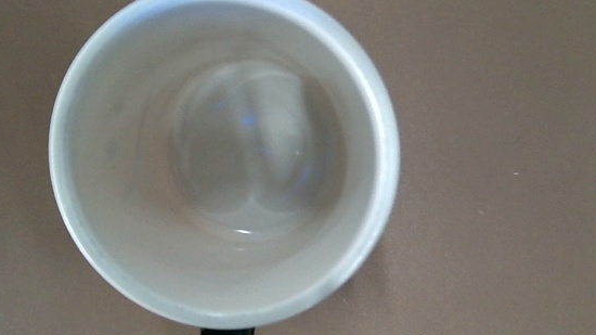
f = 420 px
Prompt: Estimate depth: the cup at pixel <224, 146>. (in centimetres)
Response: About 19.7 cm

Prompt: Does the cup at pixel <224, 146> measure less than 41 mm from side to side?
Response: No

